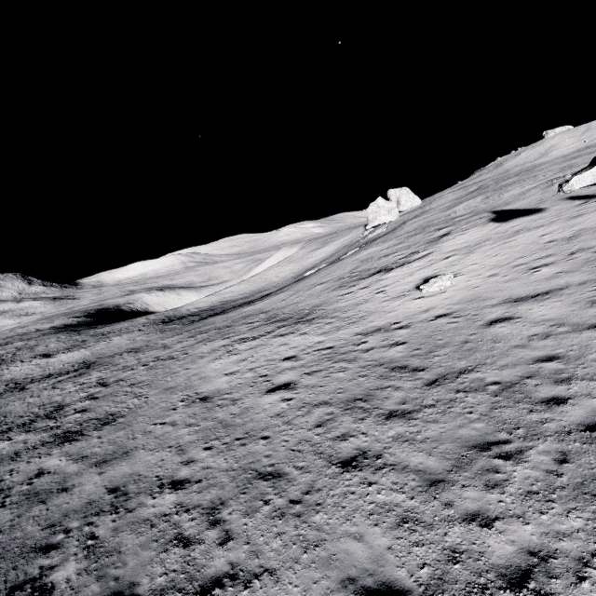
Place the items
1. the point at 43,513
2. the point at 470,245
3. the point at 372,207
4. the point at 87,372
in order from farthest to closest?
the point at 372,207, the point at 87,372, the point at 470,245, the point at 43,513

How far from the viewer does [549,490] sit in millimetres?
5910

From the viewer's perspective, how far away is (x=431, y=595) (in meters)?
5.02

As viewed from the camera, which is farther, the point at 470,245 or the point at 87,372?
the point at 87,372

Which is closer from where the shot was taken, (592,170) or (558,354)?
(558,354)

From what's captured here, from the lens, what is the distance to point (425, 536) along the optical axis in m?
5.91

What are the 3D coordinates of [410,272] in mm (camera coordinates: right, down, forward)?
(8590, -1960, 22812)

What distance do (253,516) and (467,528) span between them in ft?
16.2

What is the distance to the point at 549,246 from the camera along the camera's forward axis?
16.8 metres

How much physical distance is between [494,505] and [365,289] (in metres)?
18.3

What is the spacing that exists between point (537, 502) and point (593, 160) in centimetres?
1980

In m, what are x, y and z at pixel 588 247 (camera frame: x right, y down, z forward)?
(14.47, -2.53, 14.87)

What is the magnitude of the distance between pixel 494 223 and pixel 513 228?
3162 millimetres

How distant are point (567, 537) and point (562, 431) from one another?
8.60 ft

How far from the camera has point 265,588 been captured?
234 inches

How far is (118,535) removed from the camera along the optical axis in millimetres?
8461

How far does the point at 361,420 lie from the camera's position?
32.1 feet

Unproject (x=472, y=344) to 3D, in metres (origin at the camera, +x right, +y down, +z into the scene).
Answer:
(6.78, 1.79, 11.57)

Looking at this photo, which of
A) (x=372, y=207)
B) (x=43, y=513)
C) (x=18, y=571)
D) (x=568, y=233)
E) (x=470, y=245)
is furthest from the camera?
(x=372, y=207)

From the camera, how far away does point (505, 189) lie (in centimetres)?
3575

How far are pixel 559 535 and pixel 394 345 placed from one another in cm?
877

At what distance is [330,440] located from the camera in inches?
370

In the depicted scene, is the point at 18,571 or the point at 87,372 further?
the point at 87,372
